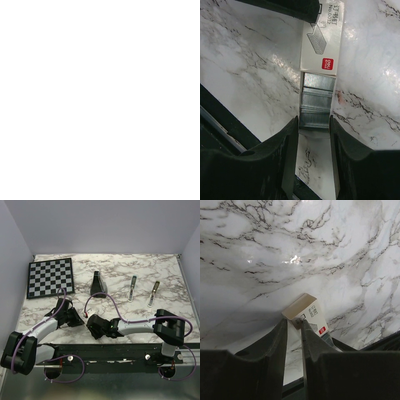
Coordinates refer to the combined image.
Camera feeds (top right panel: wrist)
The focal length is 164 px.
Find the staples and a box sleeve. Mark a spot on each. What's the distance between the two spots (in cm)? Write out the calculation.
Staples: pixel (317, 89), depth: about 14.0 cm
Box sleeve: pixel (320, 41), depth: about 12.4 cm
Gap across the image: about 3.5 cm
Depth gap = 14.0 - 12.4 = 1.6 cm
Total distance = sqrt(gap across the image^2 + depth gap^2) = sqrt(3.5^2 + 1.6^2) = 3.8 cm
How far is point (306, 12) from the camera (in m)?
0.10
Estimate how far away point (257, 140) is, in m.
0.17
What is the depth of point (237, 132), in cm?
17.2
